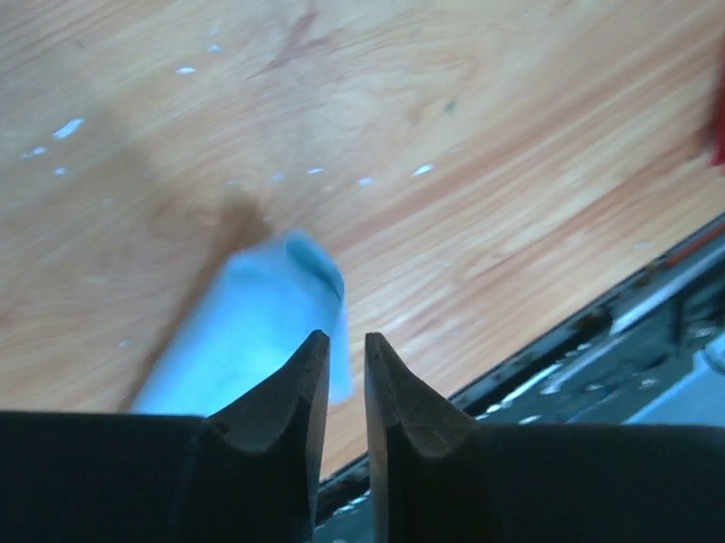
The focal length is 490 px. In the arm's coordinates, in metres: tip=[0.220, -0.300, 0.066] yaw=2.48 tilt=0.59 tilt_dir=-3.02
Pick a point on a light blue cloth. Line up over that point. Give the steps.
Light blue cloth: pixel (274, 296)
Spot straight below the gripper: (294, 271)
Error right in the picture ~ -0.009 m
Error up in the picture ~ -0.008 m
Picture right, in the arm's axes = (cos(yaw), sin(yaw)) = (cos(2.48), sin(2.48)) = (-0.789, 0.614)
Picture up, in the arm's axes = (-sin(yaw), cos(yaw)) = (-0.614, -0.789)
Move = error right * picture right + error up * picture up = -0.009 * (-0.789, 0.614) + (-0.008) * (-0.614, -0.789) = (0.012, 0.001) m
Goal = tip + move = (0.220, -0.300) + (0.012, 0.001) = (0.232, -0.299) m
Length of the move = sqrt(0.012**2 + 0.001**2) = 0.012 m
Lined up before moving (within 0.02 m)? 0.012 < 0.02, so yes
